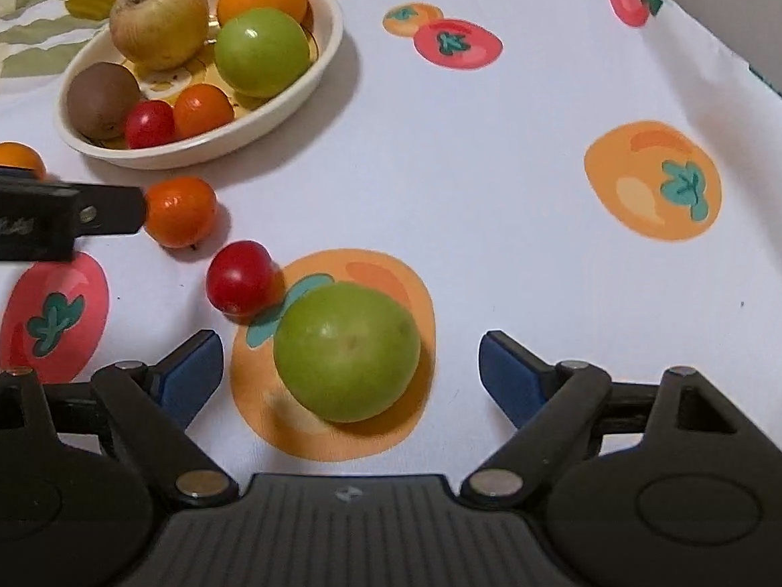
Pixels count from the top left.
### Would the green apple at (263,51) survive a crop that discards the right half of the image?
Yes.

### Someone sees this photo reflected in a mirror. Which half, right or left, should they look at to find the green apple?
Right.

### To slide the red fruit at (240,271) to the nearest side edge of the photo, which way should it move, right or left?
Left.

